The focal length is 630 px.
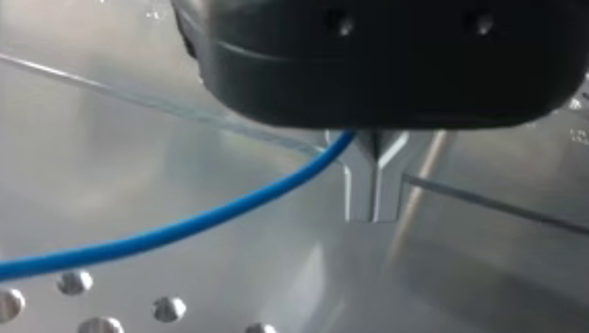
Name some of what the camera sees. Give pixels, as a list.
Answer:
- blue cable (137, 243)

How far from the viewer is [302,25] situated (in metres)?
0.079

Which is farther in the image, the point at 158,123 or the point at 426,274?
the point at 158,123

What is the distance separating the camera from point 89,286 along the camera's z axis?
13.3 centimetres

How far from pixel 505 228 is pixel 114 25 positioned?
0.144 meters

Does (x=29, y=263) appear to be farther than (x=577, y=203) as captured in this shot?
No

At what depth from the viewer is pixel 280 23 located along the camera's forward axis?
0.079 m

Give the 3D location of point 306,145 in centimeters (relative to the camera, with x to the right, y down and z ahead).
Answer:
(0.4, -0.6, 18.8)

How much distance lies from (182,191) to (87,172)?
24 mm

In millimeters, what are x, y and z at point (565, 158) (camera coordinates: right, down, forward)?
(93, -3, 212)

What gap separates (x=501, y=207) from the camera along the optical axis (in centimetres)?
18.3

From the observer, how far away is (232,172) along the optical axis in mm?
171

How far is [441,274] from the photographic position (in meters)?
0.156

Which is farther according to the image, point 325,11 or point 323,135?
point 323,135

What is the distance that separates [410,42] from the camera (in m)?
0.080

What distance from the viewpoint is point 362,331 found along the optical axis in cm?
13.7

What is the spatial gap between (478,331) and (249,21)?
0.322 feet

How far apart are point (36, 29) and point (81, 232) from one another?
0.305 ft
